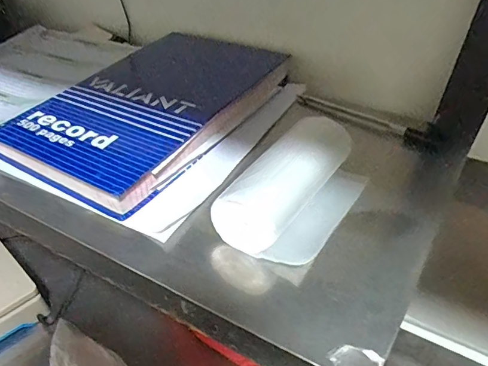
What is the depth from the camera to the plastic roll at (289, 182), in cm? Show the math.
Opposite edges: (234, 249), (349, 134)
Real span across the view ≈ 12.4 cm
Apparent span = √((349 - 234)² + (249 - 134)²) = 163 px
Focal length ≈ 430 px
Depth = focal length × real span / apparent span = 430 × 12.4 / 163 = 32.7 cm
